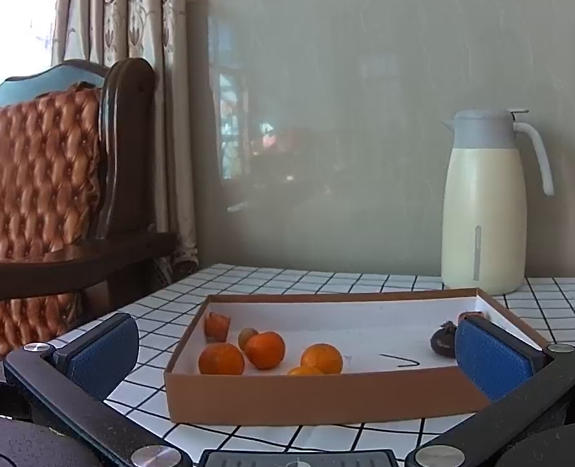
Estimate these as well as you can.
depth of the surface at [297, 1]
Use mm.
around 848 mm
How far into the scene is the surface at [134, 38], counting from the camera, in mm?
around 906 mm
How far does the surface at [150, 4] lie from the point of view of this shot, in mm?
around 874 mm
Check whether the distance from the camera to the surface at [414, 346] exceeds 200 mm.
yep
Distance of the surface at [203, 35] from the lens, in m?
around 0.924 m
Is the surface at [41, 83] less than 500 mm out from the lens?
nope
